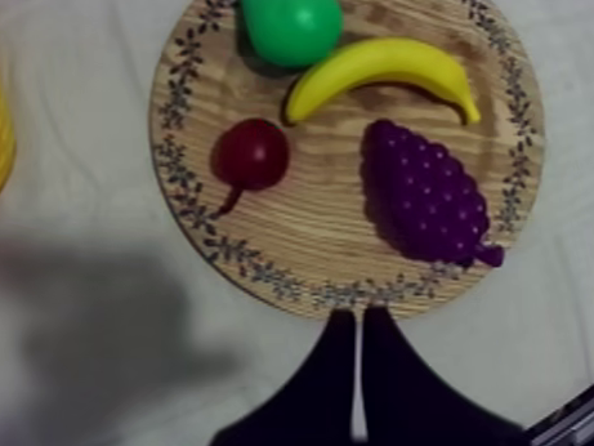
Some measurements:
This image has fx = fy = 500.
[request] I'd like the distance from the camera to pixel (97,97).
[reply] 36.2 centimetres
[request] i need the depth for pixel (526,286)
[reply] 39.8 centimetres
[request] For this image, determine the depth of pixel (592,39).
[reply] 42.2 centimetres
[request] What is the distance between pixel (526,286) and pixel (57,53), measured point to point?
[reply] 44.4 centimetres
